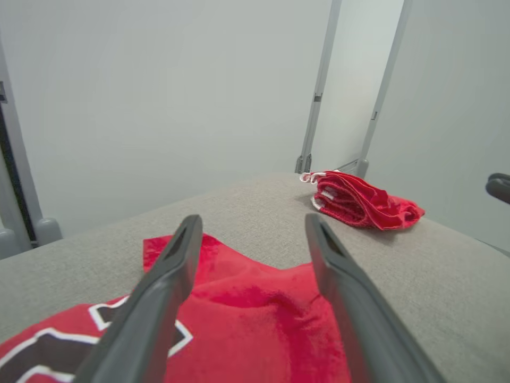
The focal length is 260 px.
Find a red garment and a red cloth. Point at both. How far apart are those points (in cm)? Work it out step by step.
Red garment: at (271, 323), depth ~ 14.7 cm
Red cloth: at (348, 200), depth ~ 39.2 cm
Gap in the image plane ~ 14.6 cm
Depth gap = 39.2 - 14.7 = 24.5 cm
Straight-line distance = sqrt(gap in the image plane**2 + depth gap**2) = sqrt(14.6**2 + 24.5**2) = 28.5 cm
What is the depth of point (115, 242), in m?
0.30
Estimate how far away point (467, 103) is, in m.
0.89
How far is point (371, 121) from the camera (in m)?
1.13
